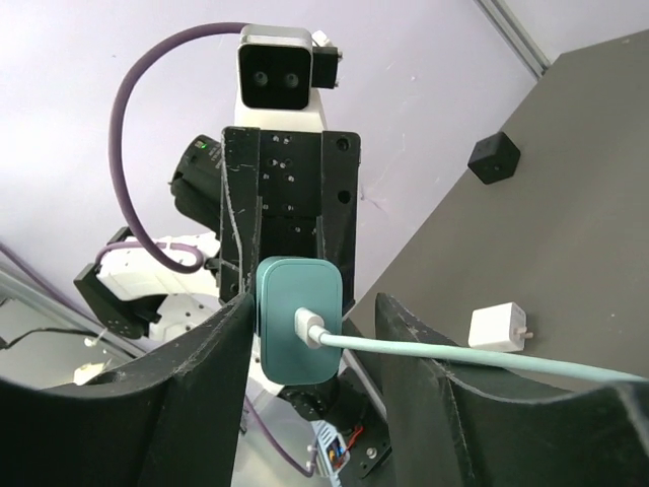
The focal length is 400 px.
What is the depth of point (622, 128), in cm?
55.9
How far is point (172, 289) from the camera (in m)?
0.439
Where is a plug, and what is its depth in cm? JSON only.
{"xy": [308, 325], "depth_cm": 12.5}
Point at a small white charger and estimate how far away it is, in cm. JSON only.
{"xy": [499, 327], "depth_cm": 47.0}
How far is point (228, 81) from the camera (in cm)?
74.6
